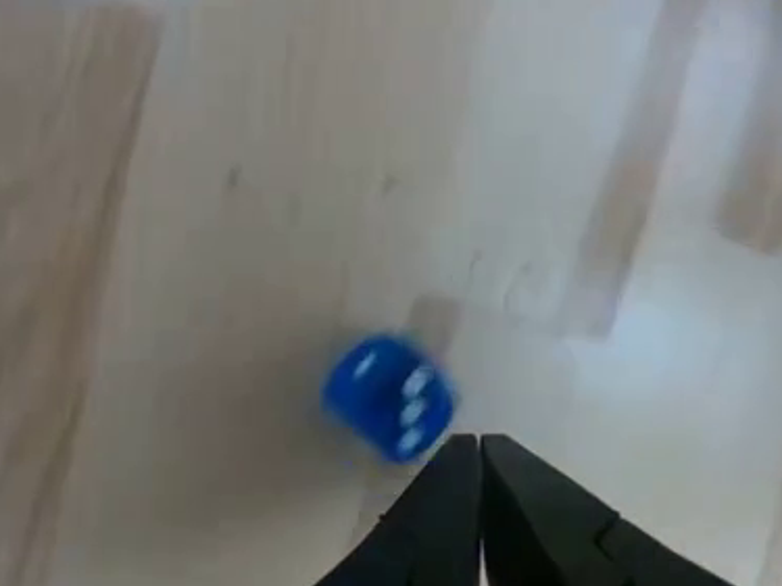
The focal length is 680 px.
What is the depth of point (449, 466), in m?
0.092
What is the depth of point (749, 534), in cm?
16.8
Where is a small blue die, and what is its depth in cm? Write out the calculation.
Location: (386, 397)
Opposite edges: (360, 435), (426, 354)
Size in the image = √((426 - 360)² + (435 - 354)²) = 104 px
Real size ≈ 1.6 cm
Depth = focal length · real size / size in the image = 680 · 1.6 / 104 = 10.5 cm
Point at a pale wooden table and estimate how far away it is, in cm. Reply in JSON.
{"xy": [65, 274], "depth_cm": 8.2}
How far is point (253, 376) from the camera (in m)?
0.096
